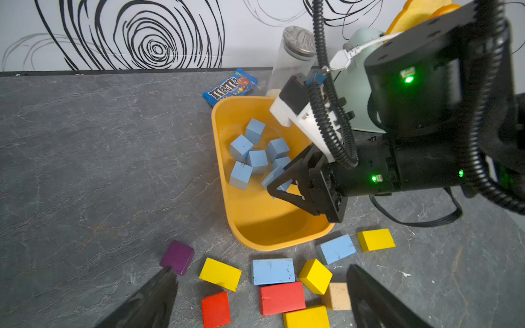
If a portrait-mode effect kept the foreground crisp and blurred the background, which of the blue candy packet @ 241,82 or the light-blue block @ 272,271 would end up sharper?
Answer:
the light-blue block
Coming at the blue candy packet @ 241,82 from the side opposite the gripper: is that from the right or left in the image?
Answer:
left
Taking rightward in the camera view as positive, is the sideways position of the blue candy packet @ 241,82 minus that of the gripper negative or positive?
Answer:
negative
